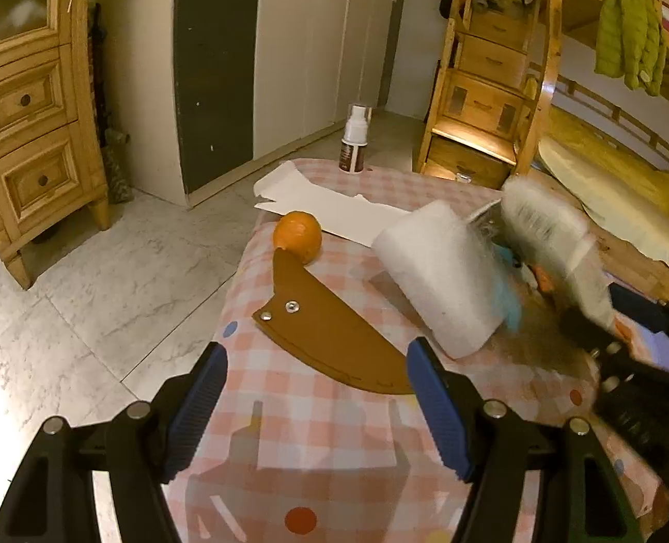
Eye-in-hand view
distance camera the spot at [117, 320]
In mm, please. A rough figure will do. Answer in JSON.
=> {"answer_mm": 668}
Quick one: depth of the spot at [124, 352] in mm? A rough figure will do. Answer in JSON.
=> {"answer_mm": 610}
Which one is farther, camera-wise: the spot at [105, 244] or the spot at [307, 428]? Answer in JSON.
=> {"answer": "spot at [105, 244]"}
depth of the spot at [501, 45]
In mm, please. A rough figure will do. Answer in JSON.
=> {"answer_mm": 1356}
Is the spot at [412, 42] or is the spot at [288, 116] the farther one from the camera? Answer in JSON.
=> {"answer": "spot at [412, 42]"}
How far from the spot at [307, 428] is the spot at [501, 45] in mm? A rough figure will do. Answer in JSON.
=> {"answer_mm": 2139}
